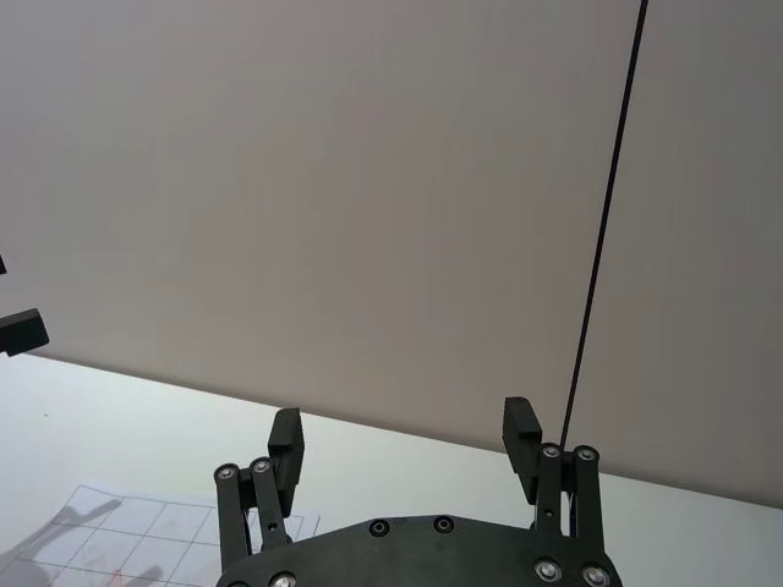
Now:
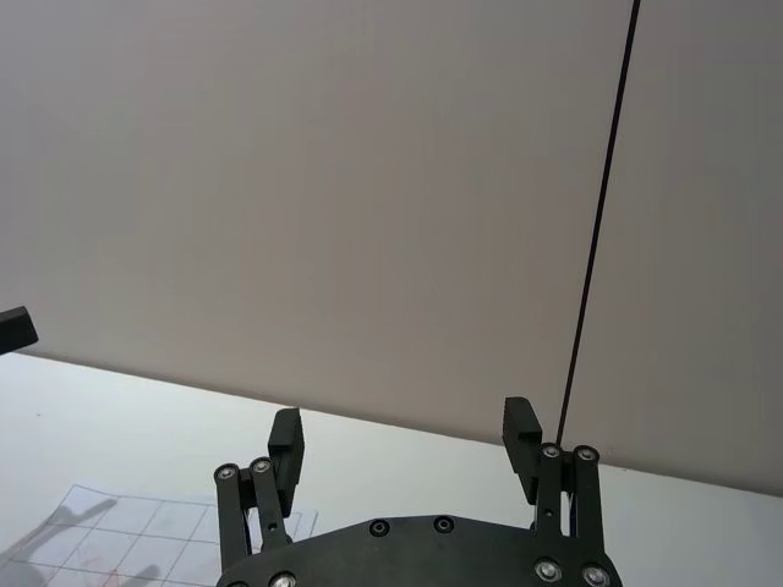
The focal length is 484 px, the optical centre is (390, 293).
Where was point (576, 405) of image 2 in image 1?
[577, 412]
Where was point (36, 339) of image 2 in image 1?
[47, 341]
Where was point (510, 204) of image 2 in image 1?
[513, 213]
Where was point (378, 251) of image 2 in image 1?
[382, 257]
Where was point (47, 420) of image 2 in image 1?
[53, 420]
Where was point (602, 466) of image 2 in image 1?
[603, 473]
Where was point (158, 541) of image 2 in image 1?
[161, 542]
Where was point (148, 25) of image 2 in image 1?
[158, 33]
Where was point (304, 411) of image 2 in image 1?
[303, 413]
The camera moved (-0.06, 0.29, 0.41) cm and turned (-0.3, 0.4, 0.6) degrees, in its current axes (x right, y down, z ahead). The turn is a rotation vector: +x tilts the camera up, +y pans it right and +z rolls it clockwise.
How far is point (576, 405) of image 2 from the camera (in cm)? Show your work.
Match in image 1: (577, 412)
Lens distortion: small
With the camera's turn undone = (577, 412) rotated by (0.3, -0.4, -0.6) degrees = (574, 407)
Shift in x = 574 − 576 = -2 px, too small to triangulate
Depth by eye ≈ 41.0 cm
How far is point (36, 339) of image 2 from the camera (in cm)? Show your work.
Match in image 1: (47, 341)
Lens distortion: small
With the camera's turn undone = (47, 341) rotated by (0.3, -0.4, -0.6) degrees = (43, 342)
Shift in x = 43 − 36 = 7 px, too small to triangulate
Depth by eye ≈ 31.8 cm
